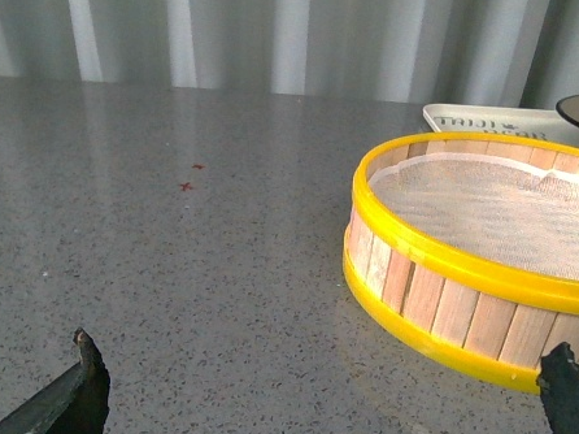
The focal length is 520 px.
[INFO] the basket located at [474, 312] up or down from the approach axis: down
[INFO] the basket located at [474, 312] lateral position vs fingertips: right by 0.090 metres
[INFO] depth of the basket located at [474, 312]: 0.255 metres
